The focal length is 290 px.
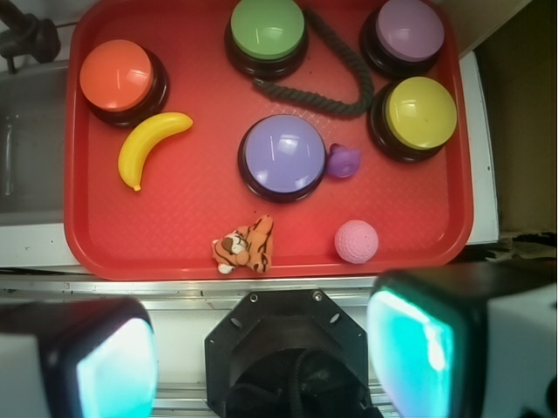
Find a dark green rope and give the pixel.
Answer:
(334, 106)

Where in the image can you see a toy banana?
(149, 145)

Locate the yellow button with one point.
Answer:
(419,114)

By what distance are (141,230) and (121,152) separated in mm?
81

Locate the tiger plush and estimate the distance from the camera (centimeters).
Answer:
[244,246], 27.5 centimeters

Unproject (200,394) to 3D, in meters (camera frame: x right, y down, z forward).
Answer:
(-0.067, 0.188, 0.289)

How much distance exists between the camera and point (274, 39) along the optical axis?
10.81 inches

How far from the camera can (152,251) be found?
0.299 metres

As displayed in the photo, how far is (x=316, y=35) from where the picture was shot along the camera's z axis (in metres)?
0.303

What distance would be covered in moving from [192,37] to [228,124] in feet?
0.350

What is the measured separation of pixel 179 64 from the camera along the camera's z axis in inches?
11.96

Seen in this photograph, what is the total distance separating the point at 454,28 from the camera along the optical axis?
28.3cm

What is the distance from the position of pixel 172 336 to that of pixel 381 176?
0.902 feet

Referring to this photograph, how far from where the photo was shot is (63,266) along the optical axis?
0.301 metres

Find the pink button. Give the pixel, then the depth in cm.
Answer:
(410, 32), 26.8 cm

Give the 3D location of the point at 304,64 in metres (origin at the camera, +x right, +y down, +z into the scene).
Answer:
(0.042, -0.159, 0.303)

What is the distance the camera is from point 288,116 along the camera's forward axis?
0.893ft

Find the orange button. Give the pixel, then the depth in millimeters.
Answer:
(118,77), 267 millimeters

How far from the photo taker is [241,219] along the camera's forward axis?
0.300 meters

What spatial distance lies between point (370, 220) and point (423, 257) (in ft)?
0.211
